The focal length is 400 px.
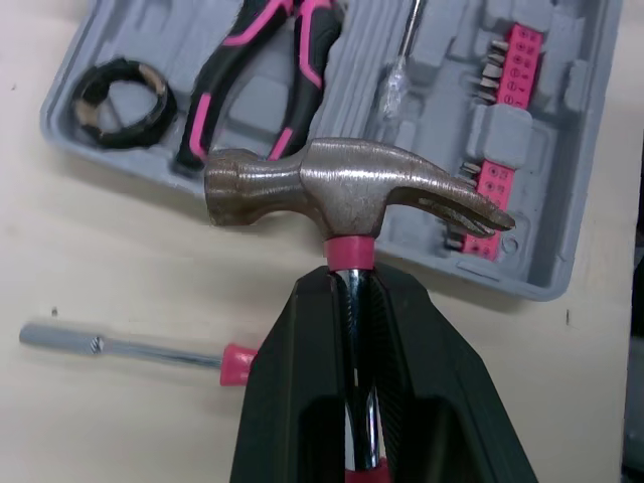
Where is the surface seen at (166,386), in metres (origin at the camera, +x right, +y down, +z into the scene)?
(-0.072, 0.067, 0.183)

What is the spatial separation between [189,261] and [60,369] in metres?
0.077

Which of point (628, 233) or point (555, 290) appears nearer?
point (555, 290)

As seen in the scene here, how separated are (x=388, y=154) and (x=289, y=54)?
124 millimetres

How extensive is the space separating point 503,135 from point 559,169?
0.036m

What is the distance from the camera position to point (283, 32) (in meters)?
0.196

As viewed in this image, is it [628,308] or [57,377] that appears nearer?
[57,377]

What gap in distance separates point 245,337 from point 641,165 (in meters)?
0.234

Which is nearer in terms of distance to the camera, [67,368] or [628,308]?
[67,368]

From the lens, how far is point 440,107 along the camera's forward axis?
200 millimetres

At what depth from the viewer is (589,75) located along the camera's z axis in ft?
0.682

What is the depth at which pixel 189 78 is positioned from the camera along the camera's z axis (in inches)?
7.39

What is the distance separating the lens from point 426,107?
19.9 centimetres

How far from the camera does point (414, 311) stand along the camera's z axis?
0.073m

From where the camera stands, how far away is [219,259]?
192 millimetres

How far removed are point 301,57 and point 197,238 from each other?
0.328 feet

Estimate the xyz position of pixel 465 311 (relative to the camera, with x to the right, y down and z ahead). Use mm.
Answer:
(73, 35, 198)

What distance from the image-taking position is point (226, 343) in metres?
0.185

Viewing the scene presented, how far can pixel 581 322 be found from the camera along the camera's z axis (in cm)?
20.5

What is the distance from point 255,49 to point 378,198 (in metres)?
0.135

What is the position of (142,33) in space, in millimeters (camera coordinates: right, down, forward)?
(-87, -101, 191)
